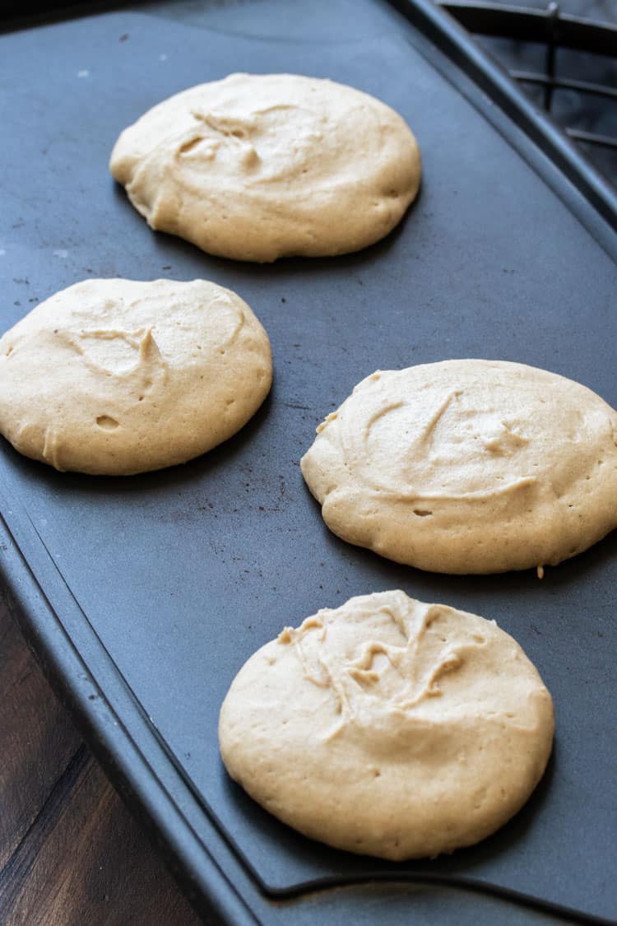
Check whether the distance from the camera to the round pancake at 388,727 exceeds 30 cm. yes
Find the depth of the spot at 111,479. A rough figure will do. ~54 cm
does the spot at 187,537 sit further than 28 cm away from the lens yes
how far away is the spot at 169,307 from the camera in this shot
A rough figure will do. ~57 cm
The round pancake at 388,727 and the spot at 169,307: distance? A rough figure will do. ~19 cm
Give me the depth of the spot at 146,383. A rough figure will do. ~54 cm
